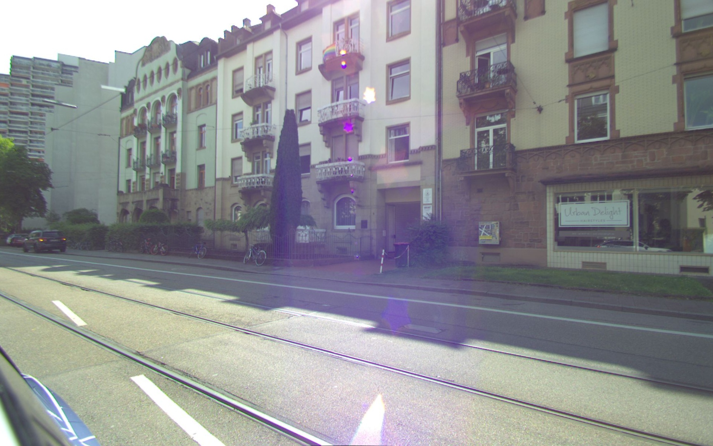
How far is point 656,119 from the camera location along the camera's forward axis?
13699 millimetres

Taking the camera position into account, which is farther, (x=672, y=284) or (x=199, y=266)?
(x=199, y=266)

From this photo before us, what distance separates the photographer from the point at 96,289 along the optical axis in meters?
9.73

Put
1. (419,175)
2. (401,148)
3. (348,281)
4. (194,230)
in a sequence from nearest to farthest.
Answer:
(348,281) < (419,175) < (401,148) < (194,230)

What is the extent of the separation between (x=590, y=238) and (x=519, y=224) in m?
4.15

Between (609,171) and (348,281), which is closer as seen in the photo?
(348,281)

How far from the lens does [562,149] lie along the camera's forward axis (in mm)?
15481

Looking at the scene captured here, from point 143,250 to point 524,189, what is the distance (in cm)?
2442

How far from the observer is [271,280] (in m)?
12.7

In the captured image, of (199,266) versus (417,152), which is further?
(417,152)

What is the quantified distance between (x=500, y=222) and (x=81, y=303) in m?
15.4

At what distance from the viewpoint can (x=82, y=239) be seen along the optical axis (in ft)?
107

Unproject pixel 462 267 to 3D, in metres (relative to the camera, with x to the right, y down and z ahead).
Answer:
(4.34, 1.75, 14.48)

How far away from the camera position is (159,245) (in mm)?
23964

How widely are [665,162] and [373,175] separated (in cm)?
1266

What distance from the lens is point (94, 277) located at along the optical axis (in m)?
12.7

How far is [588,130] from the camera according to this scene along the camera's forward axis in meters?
19.7

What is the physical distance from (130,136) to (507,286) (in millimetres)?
43697

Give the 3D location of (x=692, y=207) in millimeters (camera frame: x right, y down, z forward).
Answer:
(15773, -642, 17124)

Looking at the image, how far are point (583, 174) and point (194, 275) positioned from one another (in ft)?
52.2

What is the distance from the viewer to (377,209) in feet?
68.6

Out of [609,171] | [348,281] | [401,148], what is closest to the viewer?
[348,281]

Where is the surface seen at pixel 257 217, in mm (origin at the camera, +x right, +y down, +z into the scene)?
(-4862, -226, 19182)
